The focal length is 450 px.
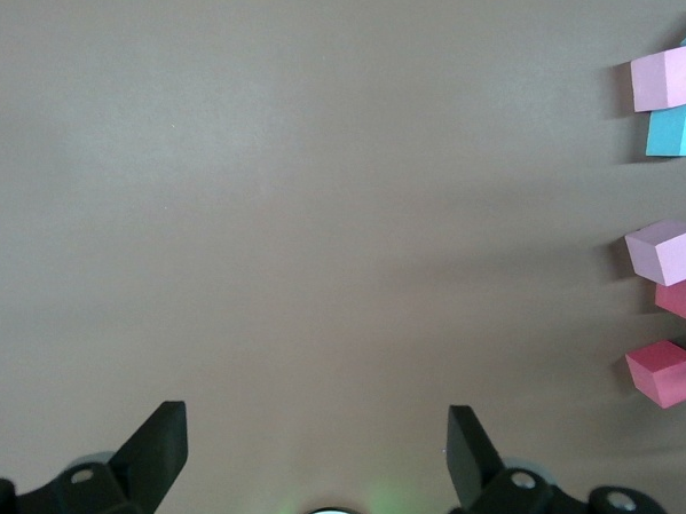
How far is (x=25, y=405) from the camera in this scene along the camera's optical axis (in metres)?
0.664

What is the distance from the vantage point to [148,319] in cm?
63.3

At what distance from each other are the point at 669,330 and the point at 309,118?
1.946 ft

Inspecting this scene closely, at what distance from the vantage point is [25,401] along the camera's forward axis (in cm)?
66.2

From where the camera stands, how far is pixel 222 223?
602 mm

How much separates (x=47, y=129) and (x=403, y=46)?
0.470 m

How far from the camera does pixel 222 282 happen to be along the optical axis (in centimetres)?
62.0

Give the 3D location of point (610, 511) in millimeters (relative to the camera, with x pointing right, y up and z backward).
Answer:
(57, -54, -92)

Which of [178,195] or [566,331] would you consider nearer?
[178,195]

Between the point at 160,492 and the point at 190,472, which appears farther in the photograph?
the point at 190,472

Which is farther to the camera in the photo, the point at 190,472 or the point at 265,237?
the point at 190,472

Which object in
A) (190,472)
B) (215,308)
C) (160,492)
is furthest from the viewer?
(190,472)

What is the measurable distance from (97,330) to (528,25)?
708mm

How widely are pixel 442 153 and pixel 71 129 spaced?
1.587 ft

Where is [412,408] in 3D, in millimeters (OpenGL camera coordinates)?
(105, -227, -663)

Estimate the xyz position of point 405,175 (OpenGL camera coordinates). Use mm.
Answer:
(83, 107, -587)

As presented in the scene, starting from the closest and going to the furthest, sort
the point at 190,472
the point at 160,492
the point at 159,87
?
the point at 160,492
the point at 159,87
the point at 190,472

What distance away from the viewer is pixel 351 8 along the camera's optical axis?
0.542 m

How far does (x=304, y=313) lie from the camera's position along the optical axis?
630 mm

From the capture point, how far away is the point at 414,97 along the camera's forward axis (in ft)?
1.853

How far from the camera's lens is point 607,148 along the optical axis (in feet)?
1.897

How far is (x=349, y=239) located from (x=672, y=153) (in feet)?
1.349

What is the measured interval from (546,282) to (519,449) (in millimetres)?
269
